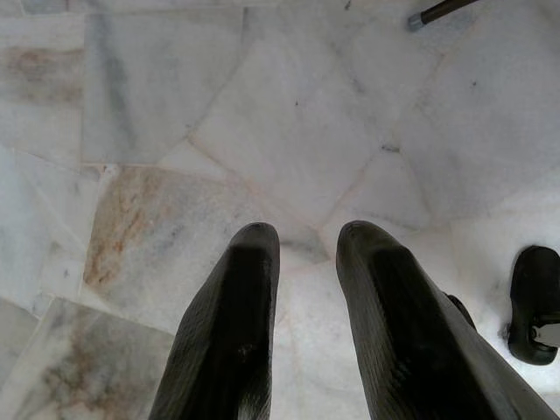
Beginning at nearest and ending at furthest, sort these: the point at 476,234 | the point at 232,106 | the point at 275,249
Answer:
the point at 275,249
the point at 476,234
the point at 232,106

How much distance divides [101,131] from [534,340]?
0.902m

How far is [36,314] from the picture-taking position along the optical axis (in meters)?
0.784

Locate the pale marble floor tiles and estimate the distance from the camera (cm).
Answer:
[290, 113], 68.5 cm

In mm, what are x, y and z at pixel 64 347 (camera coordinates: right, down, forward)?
(-475, 301, 770)

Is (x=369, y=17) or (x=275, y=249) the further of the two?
(x=369, y=17)

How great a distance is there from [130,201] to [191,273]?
198 millimetres

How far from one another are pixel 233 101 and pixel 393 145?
1.050 ft

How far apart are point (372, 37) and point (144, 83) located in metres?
0.465

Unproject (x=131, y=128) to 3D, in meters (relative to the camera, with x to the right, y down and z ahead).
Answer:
(-0.316, -0.170, 0.743)

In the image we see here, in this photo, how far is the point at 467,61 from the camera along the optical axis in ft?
2.083

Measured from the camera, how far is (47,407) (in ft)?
2.551

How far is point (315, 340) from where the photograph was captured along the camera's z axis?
67.3 cm

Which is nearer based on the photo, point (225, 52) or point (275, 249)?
point (275, 249)

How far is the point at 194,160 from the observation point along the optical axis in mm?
716

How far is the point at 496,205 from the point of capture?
62.2 centimetres

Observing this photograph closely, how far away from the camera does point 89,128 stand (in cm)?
76.7

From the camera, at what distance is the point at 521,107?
62.0 centimetres
